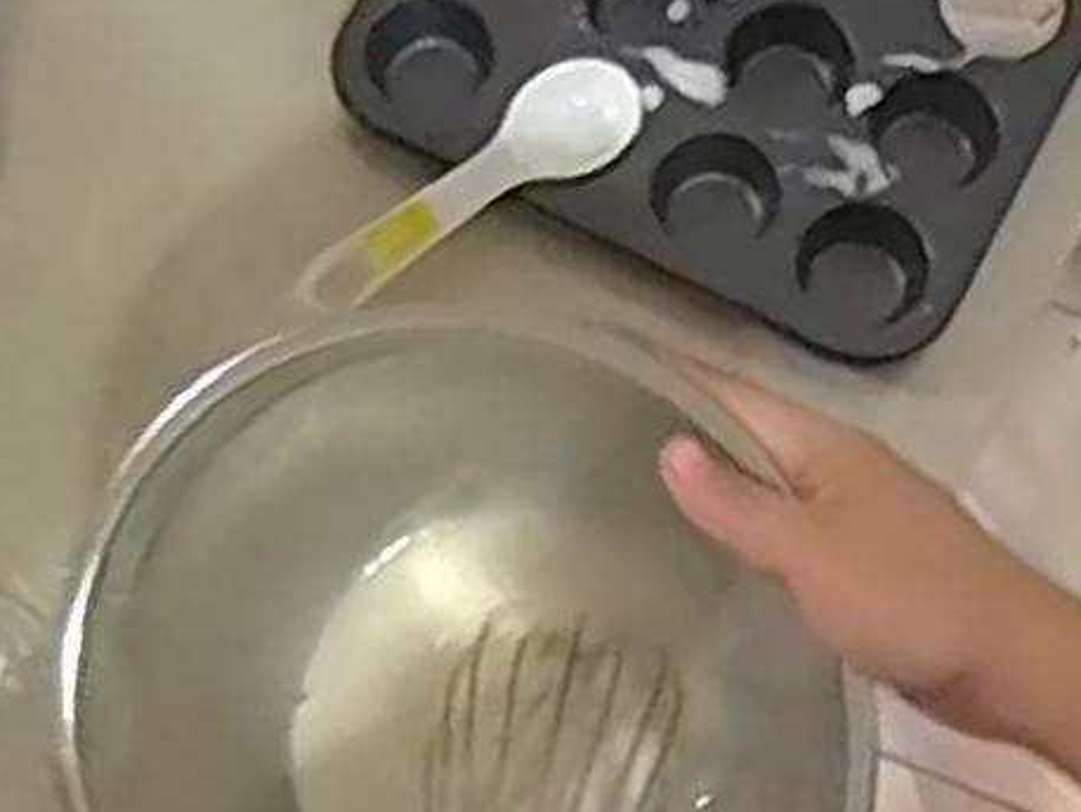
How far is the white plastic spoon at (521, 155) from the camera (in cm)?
64.2
